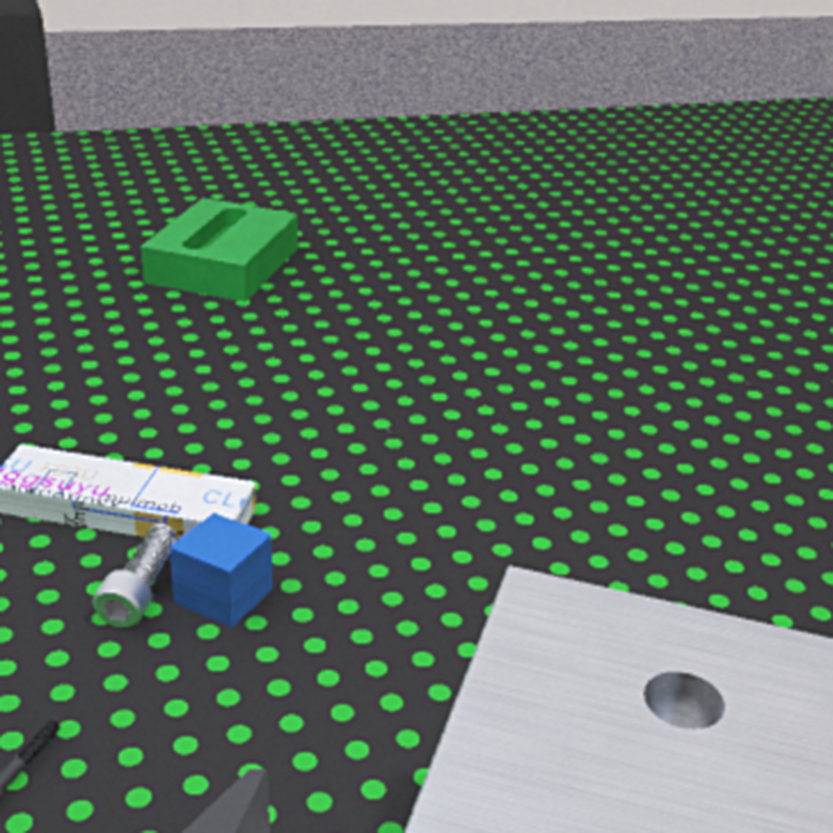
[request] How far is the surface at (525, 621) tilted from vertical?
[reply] 90°
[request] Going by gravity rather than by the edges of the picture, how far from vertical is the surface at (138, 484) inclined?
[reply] 90°
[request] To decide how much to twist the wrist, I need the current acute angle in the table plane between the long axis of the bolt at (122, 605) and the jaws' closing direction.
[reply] 80°
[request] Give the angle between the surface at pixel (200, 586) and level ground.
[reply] 90°
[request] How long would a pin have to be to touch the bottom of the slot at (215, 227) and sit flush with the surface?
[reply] 1.0 centimetres
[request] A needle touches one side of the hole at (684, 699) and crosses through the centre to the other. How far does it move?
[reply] 1.6 centimetres
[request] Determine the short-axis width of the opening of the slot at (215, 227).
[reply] 1.3 centimetres
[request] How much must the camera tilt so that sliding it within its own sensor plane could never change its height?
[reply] 59°
